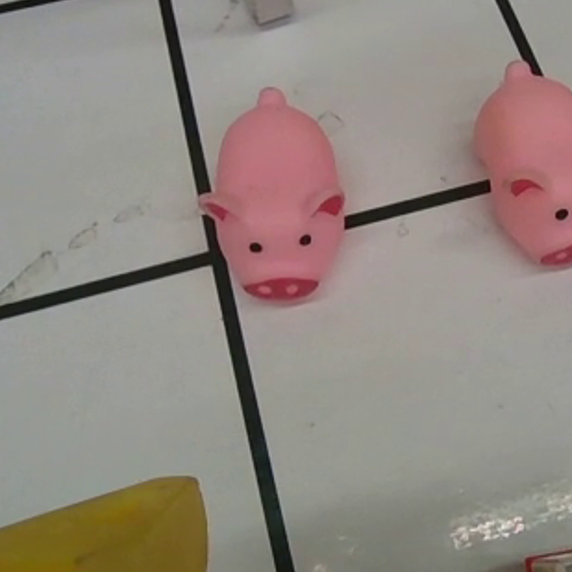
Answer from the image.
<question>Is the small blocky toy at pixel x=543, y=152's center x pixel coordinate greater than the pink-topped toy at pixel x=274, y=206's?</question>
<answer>yes</answer>
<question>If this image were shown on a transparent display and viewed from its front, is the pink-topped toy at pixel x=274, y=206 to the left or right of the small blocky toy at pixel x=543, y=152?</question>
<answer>left</answer>
